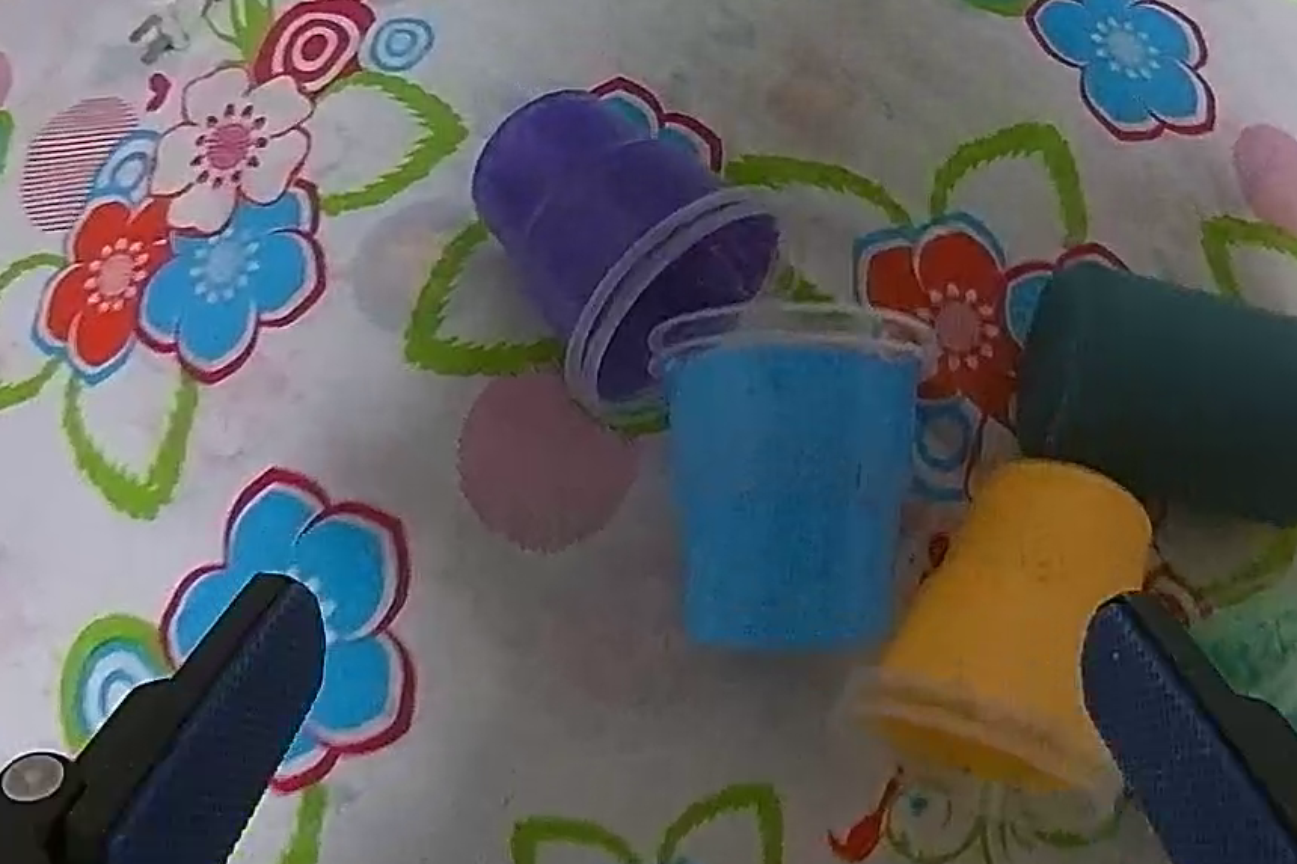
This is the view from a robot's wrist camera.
> Would a left-to-right scan of this photo reach the purple cup located at (614,234) before the yellow-orange cup located at (1014,656)? Answer in JSON.
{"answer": "yes"}
> Which edge of the image, left or right, should be trimmed inward to remove the yellow-orange cup located at (1014,656) while keeping the purple cup located at (614,234)? Answer in JSON.
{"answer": "right"}
> If the screen darkens row by row starting at the bottom, which of the yellow-orange cup located at (1014,656) or the purple cup located at (614,234) goes dark first? Answer in JSON.
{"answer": "the yellow-orange cup"}
